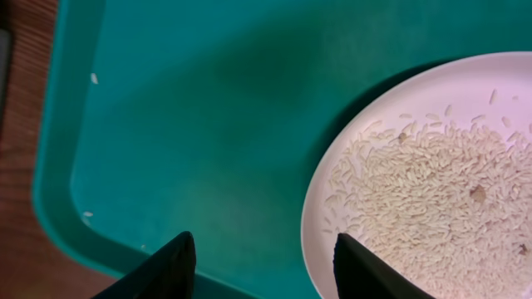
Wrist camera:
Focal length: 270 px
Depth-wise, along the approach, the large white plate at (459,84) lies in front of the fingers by 2.8 in.
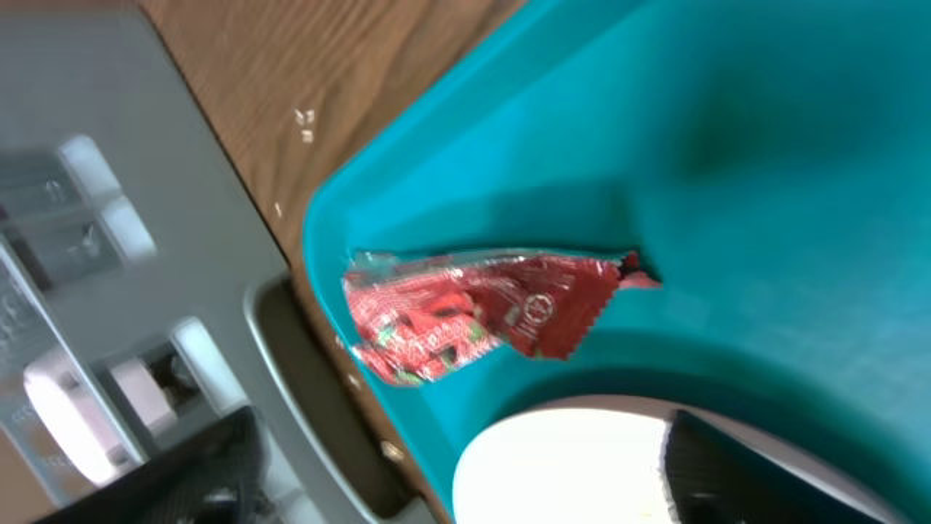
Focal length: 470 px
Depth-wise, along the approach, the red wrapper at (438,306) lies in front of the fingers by 2.8 in.
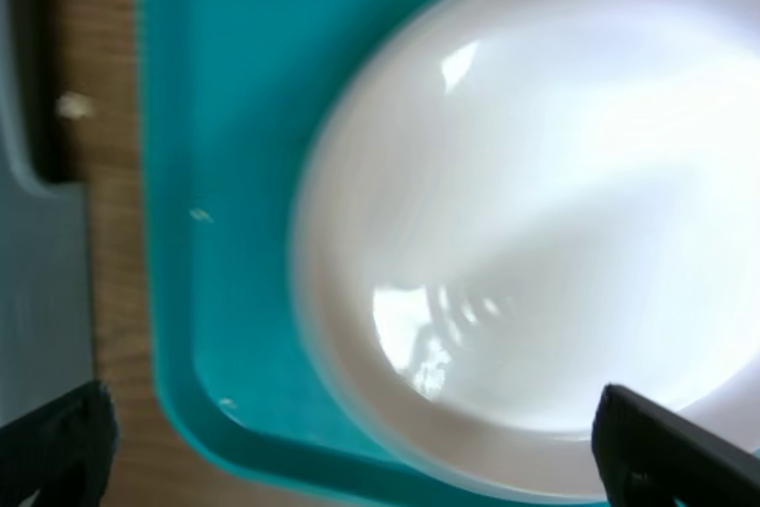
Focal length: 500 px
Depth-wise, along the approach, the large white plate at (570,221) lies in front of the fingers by 3.9 in.
